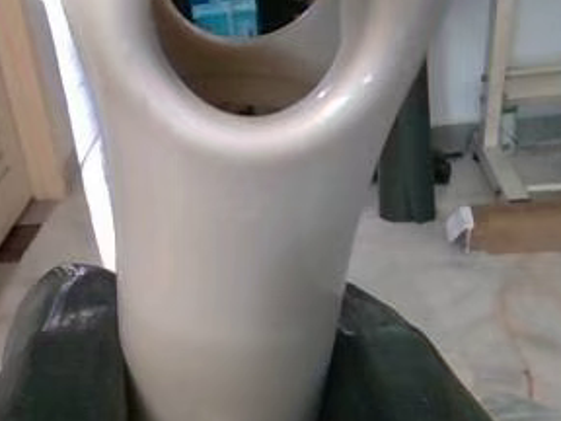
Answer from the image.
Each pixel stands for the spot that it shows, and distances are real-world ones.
spatial distance the point at (150, 349) to the point at (462, 408):
3.3 cm
Distance (the point at (121, 182), the point at (145, 293)):
1.0 cm
measured depth of the point at (150, 349):
6.9 cm
the point at (191, 353) depth (from camera):
6.8 cm
